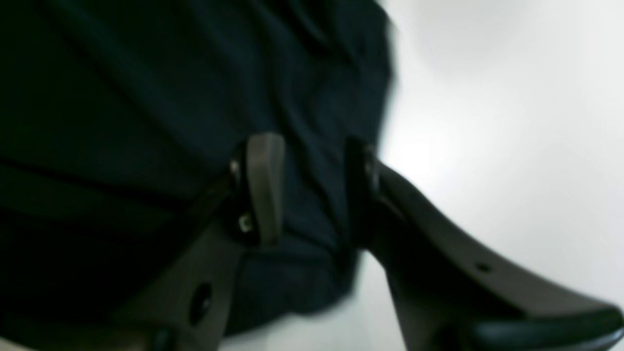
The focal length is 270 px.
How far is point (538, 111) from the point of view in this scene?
0.679 ft

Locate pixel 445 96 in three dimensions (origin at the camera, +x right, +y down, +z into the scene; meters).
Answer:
(0.094, -0.057, 0.190)

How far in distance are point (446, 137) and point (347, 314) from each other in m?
0.137

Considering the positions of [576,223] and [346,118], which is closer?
[346,118]

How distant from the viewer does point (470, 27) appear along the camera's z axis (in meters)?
0.195

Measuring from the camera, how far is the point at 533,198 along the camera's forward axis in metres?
0.203

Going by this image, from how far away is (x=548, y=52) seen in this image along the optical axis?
0.211 metres

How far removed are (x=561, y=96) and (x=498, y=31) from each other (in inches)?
2.99

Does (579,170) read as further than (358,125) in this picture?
Yes

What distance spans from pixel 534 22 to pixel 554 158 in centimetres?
10.8

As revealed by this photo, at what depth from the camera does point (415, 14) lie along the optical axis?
186 millimetres

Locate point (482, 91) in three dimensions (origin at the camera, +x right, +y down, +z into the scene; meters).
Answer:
(0.126, -0.062, 0.196)

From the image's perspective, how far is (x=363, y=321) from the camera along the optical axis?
173 millimetres

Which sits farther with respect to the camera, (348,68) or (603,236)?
(603,236)

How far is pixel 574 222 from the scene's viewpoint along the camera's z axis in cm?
21.1

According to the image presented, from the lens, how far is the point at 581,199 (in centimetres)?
21.3

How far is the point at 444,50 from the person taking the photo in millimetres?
190

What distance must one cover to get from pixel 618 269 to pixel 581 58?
0.590 feet

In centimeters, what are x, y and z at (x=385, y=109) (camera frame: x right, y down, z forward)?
(4.9, -4.4, 18.0)

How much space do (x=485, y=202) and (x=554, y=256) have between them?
76mm

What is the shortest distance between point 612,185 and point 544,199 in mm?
76
